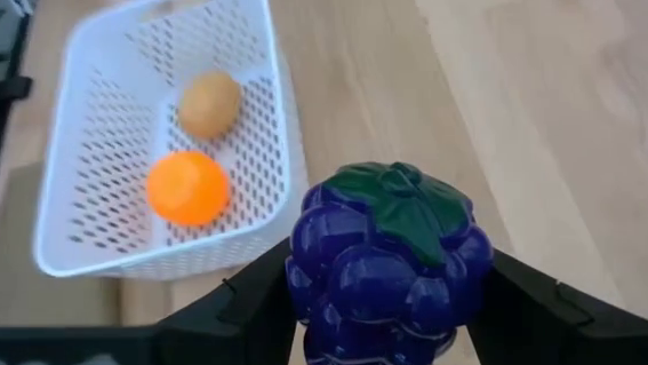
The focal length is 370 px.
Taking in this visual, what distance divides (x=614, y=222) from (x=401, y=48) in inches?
7.76

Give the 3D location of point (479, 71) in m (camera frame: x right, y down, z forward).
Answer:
(0.120, -0.085, 0.279)

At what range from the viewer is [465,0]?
1.013 feet

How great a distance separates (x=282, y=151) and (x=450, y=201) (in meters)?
0.13

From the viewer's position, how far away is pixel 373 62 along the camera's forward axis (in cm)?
30.7

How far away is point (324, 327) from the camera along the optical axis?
7.5 cm

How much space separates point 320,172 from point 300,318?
20.1cm

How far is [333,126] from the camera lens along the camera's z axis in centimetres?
29.1

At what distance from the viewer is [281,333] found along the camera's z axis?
7.9 cm

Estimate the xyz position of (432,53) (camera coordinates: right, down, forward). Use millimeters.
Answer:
(88, -104, 296)

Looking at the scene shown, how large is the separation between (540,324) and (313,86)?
0.27 meters

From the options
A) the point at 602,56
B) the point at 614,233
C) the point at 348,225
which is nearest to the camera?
the point at 348,225

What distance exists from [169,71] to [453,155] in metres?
0.24

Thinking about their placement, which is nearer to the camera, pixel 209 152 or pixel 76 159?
pixel 76 159

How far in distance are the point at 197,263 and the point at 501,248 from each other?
19.0cm

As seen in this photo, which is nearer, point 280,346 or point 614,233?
point 280,346

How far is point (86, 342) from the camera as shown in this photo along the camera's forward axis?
3.5 cm

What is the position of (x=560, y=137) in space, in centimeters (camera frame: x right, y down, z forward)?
(16.2, -3.0, 24.5)

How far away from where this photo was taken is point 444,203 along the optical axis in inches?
3.18

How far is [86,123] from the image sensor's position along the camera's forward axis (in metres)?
0.26

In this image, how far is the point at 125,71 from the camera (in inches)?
11.92

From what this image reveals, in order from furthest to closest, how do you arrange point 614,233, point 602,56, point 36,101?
1. point 36,101
2. point 602,56
3. point 614,233

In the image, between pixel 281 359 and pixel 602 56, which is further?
pixel 602 56
